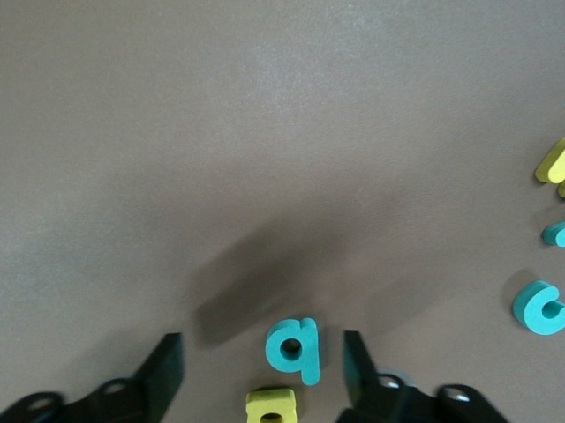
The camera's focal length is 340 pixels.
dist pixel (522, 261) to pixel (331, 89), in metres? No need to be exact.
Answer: It comes to 0.12 m.
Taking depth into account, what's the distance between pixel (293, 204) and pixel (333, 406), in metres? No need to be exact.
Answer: My estimate is 0.11 m.
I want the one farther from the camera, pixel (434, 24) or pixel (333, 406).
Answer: Pixel (333, 406), I'd say.
